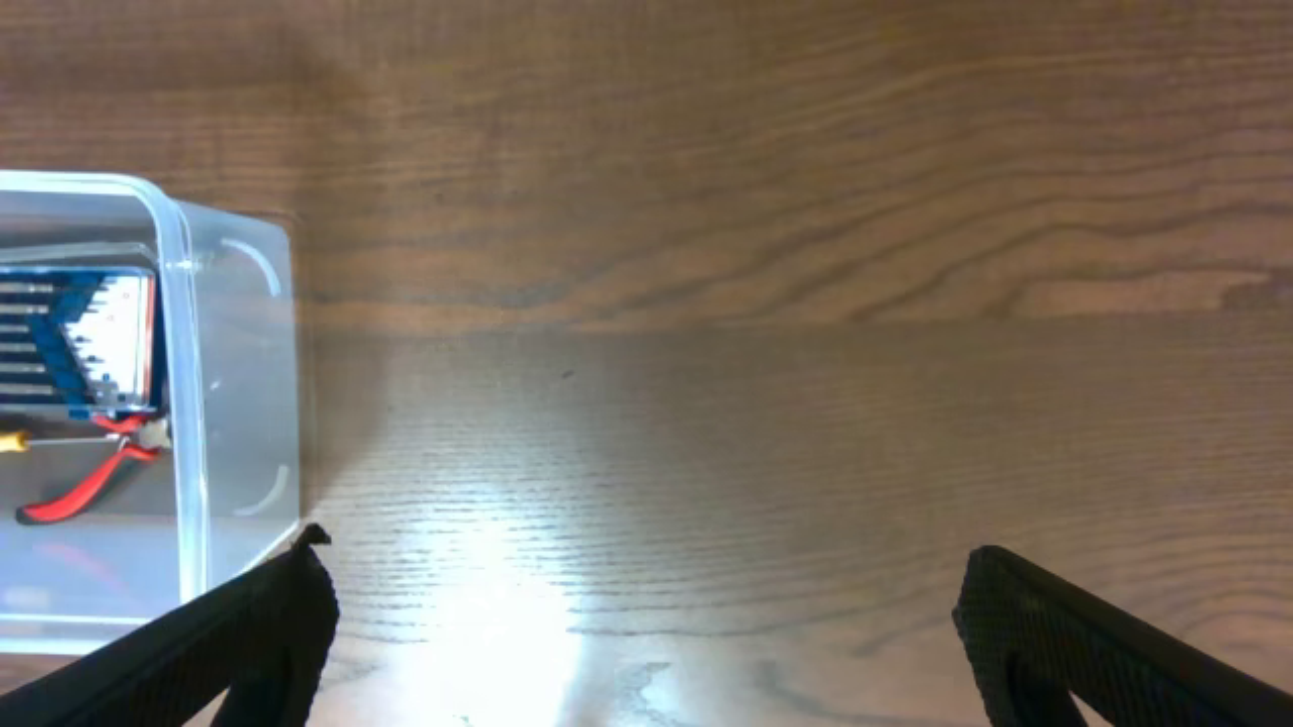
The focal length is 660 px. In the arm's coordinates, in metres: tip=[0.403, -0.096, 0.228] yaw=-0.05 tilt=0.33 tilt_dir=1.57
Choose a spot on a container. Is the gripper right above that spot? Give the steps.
Container: at (194, 513)
Where the gripper would land: (651, 383)
Gap right in the picture ≈ -0.173 m
Gap up in the picture ≈ -0.040 m
Picture right, in the arm's axes = (cos(yaw), sin(yaw)) = (cos(-0.05), sin(-0.05)) = (0.999, -0.050)
Picture up, in the arm's axes = (-sin(yaw), cos(yaw)) = (0.050, 0.999)
Move = gap right × picture right + gap up × picture up = -0.173 × (0.999, -0.050) + (-0.040) × (0.050, 0.999) = (-0.175, -0.031) m
Target = tip + move = (0.403, -0.096) + (-0.175, -0.031) = (0.228, -0.127) m
Length of the move = √((-0.175)² + (-0.031)²) = 0.178 m
Lined up (within 0.02 m)? 0.178 ≥ 0.02, so no
